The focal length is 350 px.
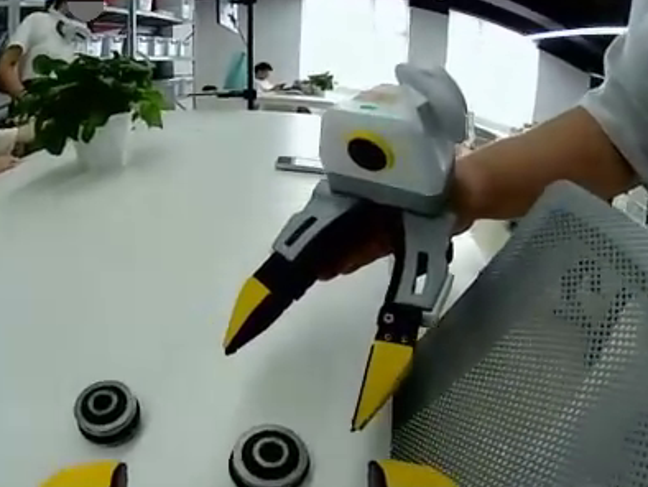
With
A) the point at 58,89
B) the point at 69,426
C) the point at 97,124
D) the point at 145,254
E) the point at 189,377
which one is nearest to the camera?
the point at 69,426

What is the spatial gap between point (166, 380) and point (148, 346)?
0.041m

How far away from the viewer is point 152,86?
2.226ft

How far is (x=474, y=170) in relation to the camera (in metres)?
0.252

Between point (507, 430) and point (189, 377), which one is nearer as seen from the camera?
point (507, 430)

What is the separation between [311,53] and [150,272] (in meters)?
5.452

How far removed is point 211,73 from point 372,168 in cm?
541.4

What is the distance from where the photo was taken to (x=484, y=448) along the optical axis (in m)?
0.165

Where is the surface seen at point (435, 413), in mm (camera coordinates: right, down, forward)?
(84, 116, 218)

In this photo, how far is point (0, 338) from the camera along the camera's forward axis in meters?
0.209

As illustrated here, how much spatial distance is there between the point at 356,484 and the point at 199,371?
136mm

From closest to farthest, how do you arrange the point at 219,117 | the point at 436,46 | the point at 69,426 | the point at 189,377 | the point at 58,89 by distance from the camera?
the point at 69,426, the point at 189,377, the point at 58,89, the point at 219,117, the point at 436,46

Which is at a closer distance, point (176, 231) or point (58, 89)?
point (176, 231)

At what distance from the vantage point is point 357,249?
0.803ft

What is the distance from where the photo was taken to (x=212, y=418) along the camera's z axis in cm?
19.3

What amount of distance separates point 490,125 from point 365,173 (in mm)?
5600

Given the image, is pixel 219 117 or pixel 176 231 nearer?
pixel 176 231

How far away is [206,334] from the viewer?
0.861ft

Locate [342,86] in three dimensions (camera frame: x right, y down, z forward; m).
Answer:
(0.369, -2.440, 5.014)

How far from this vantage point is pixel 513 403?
16.7 centimetres

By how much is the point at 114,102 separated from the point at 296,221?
2.047 feet

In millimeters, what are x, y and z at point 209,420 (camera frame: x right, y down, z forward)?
(-71, 112, 192)

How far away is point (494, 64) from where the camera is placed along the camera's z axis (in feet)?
14.681
